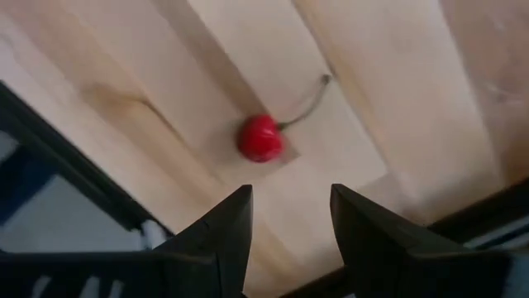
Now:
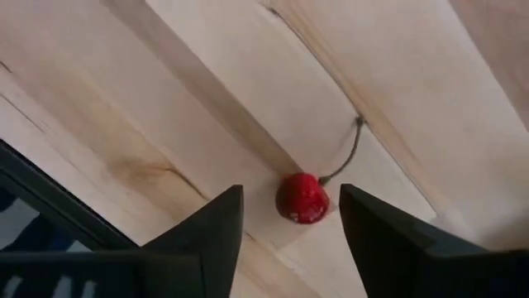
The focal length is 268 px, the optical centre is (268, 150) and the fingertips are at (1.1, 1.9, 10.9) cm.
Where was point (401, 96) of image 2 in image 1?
[370, 56]
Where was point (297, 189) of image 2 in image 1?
[260, 130]
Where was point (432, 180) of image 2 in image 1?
[387, 139]
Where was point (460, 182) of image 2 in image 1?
[412, 145]
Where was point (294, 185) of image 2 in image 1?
[258, 126]
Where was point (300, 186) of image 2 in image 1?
[263, 127]
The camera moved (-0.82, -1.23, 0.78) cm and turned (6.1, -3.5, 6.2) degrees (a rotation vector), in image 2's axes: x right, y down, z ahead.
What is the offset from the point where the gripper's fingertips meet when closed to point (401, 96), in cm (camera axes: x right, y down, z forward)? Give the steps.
In image 1: (370, 56)
Lens distortion: small
Corrected for the turn = (370, 56) rotated by (-6.1, 3.5, -6.2) degrees = (376, 74)
Parallax in x = 376 - 401 = -25 px
Pixels from centre = 376 - 268 = 108 px
Depth = (focal length * move right - pixels from centre * move ahead) / parallax = (268 * (-0.82) - 108 * 0.78) / (-25) = (-219.76 - 84.24) / (-25) = -304 / (-25) = 12.2 cm
Right of the camera = (x - centre x) * depth / focal length = (401 - 268) * 12.2 / 268 = 6.1 cm
Down from the camera = (y - centre y) * depth / focal length = (96 - 150) * 12.2 / 268 = -2.5 cm
Offset = (right, down, depth) - fingertips = (6.1, -2.5, 12.2) - (1.1, 1.9, 10.9) = (5.0, -4.4, 1.3) cm
Would closing now pinch that exact spot? no
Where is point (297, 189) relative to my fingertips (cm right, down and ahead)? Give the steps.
In image 1: (260, 130)
Lens distortion: small
Corrected for the turn = (260, 130) rotated by (-6.1, 3.5, -6.2) degrees = (276, 159)
Parallax in y = 159 - 189 = -30 px
Pixels from centre = 159 - 150 = 9 px
Depth = (focal length * move down - pixels from centre * move ahead) / parallax = (268 * (-1.23) - 9 * 0.78) / (-30) = (-329.64 - 7.02) / (-30) = -336.66 / (-30) = 11.2 cm
Right of the camera = (x - centre x) * depth / focal length = (297 - 268) * 11.2 / 268 = 1.2 cm
Down from the camera = (y - centre y) * depth / focal length = (189 - 150) * 11.2 / 268 = 1.6 cm
Offset = (right, down, depth) - fingertips = (1.2, 1.6, 11.2) - (1.1, 1.9, 10.9) = (0.1, -0.3, 0.3) cm
Would closing now pinch that exact spot? yes
